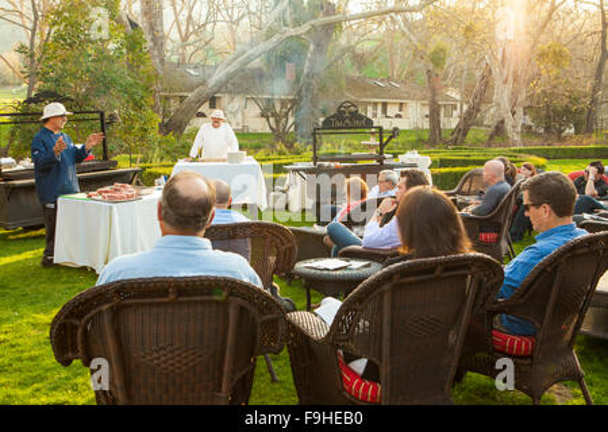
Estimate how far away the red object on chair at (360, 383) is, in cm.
232.2
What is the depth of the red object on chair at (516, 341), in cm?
276.4
